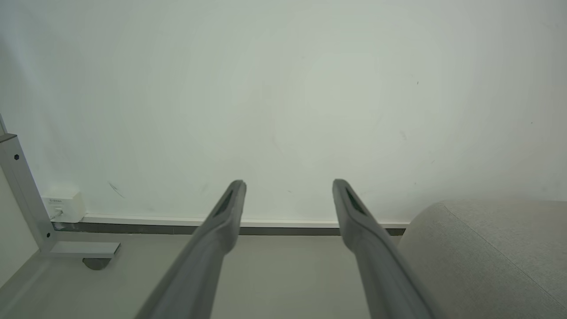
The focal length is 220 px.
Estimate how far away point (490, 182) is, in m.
0.858
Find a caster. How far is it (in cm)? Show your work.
Location: (97, 264)
Edges: (84, 264), (107, 264)
Size in the image = 107 − 84 = 23 px
Physical size ≈ 5.9 cm
Distance = focal length × physical size ÷ size in the image = 220 × 5.9 ÷ 23 = 56.4 cm
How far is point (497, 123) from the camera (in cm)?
73.0
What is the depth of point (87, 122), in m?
0.554
